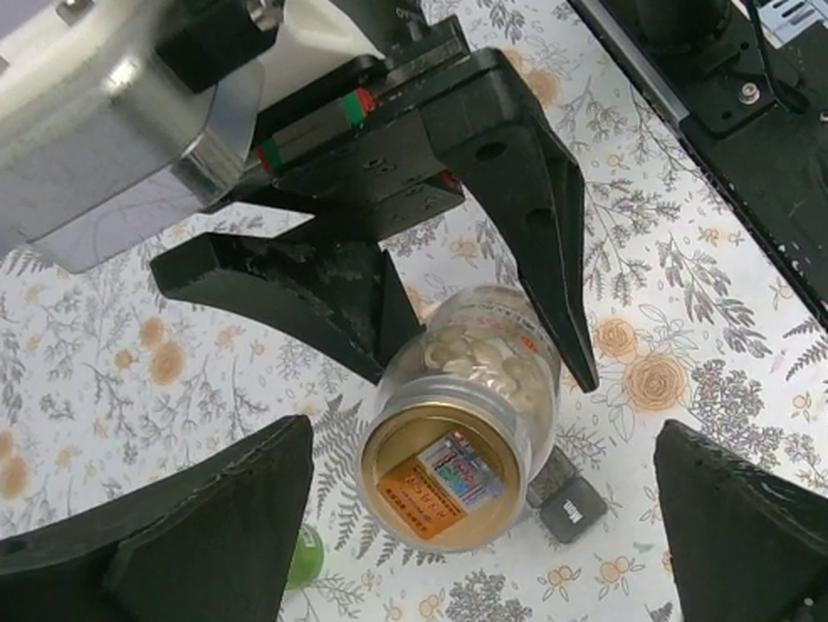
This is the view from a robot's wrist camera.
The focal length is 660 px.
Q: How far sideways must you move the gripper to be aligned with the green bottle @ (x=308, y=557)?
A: 0.131 meters to the left, more or less.
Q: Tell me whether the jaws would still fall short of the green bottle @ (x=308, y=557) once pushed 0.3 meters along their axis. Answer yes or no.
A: no
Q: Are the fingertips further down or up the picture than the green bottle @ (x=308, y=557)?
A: The fingertips are further up in the picture.
